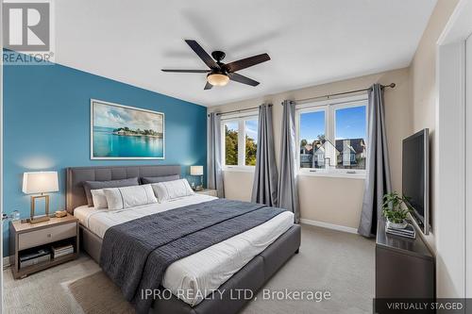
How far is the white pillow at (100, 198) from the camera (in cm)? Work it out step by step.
Opposite edges: (97, 189), (101, 209)
True span ≈ 28.6 cm
Span in the image = √((101 - 97)² + (209 - 189)²) = 20 px
Focal length ≈ 220 px
Depth = focal length × true span / span in the image = 220 × 28.6 / 20 = 314.6 cm
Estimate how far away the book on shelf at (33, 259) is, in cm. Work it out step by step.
Opposite edges: (19, 262), (51, 253)
True span ≈ 38.8 cm
Span in the image = √((51 - 19)² + (262 - 253)²) = 33 px
Depth = focal length × true span / span in the image = 220 × 38.8 / 33 = 258.7 cm
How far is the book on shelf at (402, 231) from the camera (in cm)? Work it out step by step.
Opposite edges: (386, 228), (415, 234)
True span ≈ 29.2 cm
Span in the image = √((415 - 386)² + (234 - 228)²) = 30 px
Depth = focal length × true span / span in the image = 220 × 29.2 / 30 = 214.1 cm
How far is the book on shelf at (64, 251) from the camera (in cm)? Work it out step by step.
Opposite edges: (53, 253), (73, 247)
True span ≈ 25.6 cm
Span in the image = √((73 - 53)² + (253 - 247)²) = 21 px
Depth = focal length × true span / span in the image = 220 × 25.6 / 21 = 268.2 cm
